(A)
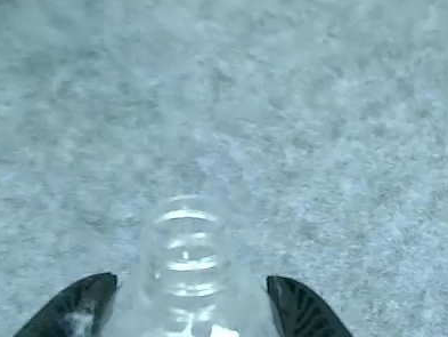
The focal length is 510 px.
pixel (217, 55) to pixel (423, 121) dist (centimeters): 7.9
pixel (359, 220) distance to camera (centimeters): 20.0
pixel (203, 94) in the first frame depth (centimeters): 18.3
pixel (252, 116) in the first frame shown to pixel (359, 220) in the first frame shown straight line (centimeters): 5.9
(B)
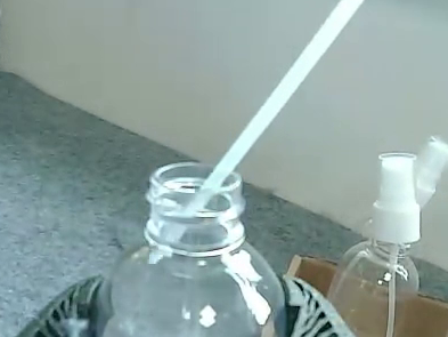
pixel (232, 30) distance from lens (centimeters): 52.1
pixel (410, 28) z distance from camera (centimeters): 43.2
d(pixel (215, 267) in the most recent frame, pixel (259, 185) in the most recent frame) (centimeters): 43.5
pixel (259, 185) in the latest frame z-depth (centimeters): 54.0
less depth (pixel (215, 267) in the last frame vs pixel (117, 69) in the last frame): pixel (215, 267) in the last frame
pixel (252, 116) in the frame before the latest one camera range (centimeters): 18.6
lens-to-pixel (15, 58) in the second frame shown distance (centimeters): 70.7
